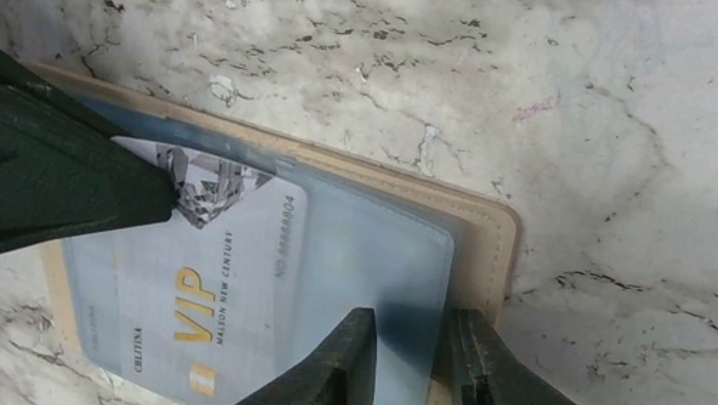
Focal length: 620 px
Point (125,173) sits sixteen centimetres from the camera.
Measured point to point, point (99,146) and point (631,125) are twelve centimetres apart.
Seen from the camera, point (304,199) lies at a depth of sixteen centimetres.
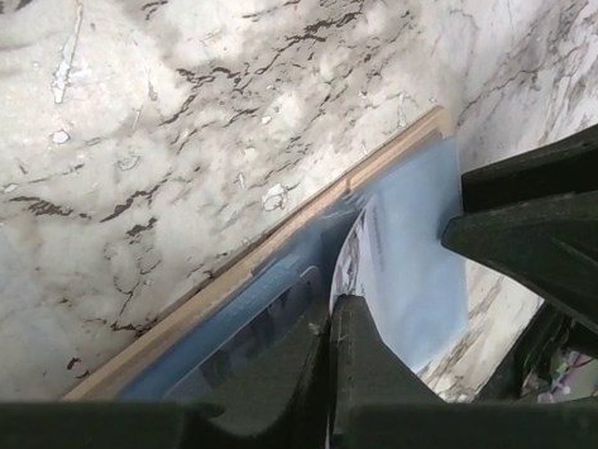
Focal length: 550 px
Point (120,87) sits eleven centimetres from the camera.
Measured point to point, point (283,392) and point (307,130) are eight centimetres apart.
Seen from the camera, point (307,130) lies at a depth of fifteen centimetres.
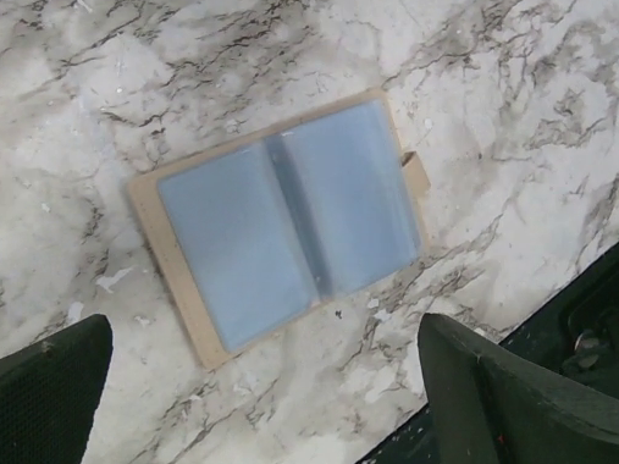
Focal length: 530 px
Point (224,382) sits twenty-eight centimetres from the camera.
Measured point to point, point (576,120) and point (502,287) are fourteen centimetres apart.
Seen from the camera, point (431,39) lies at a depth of thirty-four centimetres.
